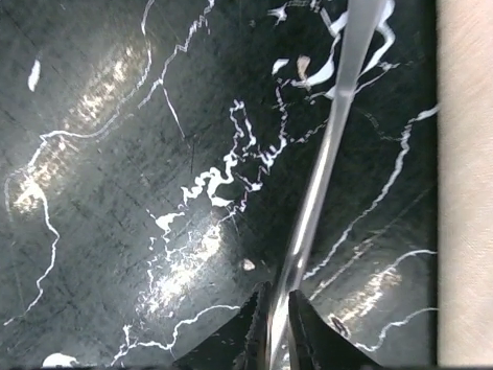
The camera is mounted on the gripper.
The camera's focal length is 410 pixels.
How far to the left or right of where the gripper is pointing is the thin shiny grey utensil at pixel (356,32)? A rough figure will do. right by 0.03 m
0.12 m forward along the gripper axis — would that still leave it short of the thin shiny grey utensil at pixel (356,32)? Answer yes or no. no
